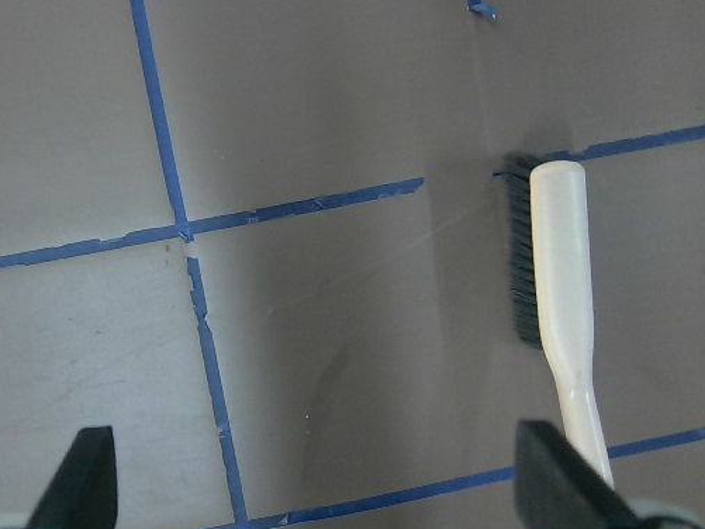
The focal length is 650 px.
Moving forward 59 cm along where it's aimed, does the hand stay short of the brush handle at (560, 246)?
=> No
If the gripper were to line up with the brush handle at (560, 246), would it shift left or right?
=> right
